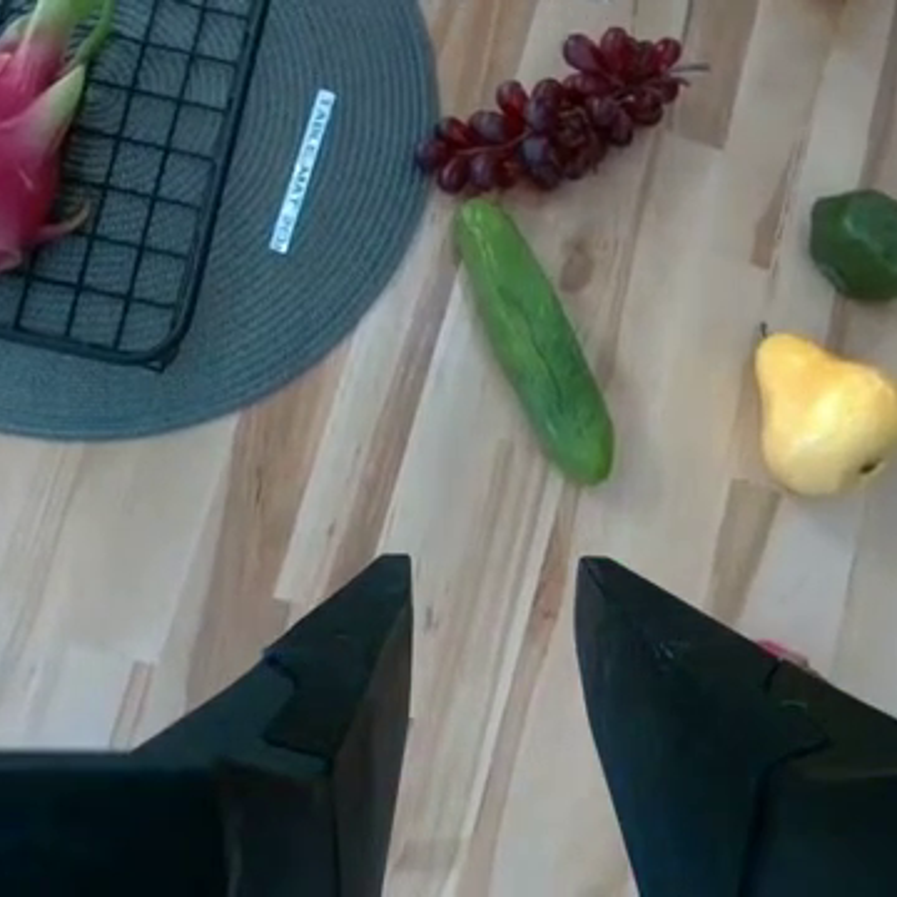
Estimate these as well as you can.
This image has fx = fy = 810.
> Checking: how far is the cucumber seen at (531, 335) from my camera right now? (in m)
0.409
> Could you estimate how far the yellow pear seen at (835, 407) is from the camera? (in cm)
39.5
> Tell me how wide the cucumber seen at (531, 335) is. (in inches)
1.6
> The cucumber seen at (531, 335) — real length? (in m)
0.163
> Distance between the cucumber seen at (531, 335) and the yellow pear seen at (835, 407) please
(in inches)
6.0
